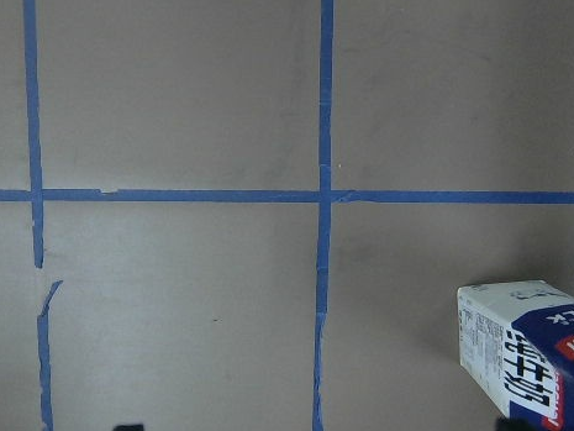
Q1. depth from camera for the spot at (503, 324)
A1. approximately 401 mm

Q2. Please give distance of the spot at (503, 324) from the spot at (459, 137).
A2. approximately 160 mm

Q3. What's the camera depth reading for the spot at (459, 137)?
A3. approximately 477 mm

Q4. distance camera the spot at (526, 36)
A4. approximately 467 mm

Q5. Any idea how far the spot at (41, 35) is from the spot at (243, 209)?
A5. approximately 217 mm

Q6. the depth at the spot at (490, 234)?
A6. approximately 489 mm

